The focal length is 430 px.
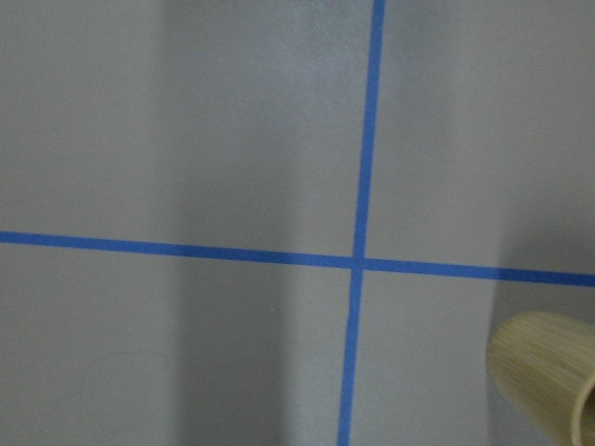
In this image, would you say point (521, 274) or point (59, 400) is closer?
point (521, 274)

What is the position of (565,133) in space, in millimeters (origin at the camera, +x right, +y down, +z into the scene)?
(217, -72, 349)

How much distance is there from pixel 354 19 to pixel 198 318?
0.933 feet

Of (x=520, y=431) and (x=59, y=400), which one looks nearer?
(x=520, y=431)

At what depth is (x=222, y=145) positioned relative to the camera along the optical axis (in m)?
0.37

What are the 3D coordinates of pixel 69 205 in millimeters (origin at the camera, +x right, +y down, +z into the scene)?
(-199, -14, 374)

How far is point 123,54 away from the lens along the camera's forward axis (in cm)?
37.3

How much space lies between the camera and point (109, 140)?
372mm

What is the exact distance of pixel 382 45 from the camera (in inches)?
14.14

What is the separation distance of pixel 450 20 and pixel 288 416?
1.168ft

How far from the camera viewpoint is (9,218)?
377 mm

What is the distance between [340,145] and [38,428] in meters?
0.36

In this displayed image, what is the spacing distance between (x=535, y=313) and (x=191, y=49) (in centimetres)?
35.7

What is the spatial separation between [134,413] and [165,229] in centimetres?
16.0

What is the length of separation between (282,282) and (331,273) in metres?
0.04

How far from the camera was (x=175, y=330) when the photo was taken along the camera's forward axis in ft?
1.20

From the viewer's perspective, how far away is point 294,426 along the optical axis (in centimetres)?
35.9

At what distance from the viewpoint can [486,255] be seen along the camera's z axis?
351mm

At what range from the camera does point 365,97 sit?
359 mm

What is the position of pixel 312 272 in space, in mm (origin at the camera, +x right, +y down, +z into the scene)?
(12, 43, 360)
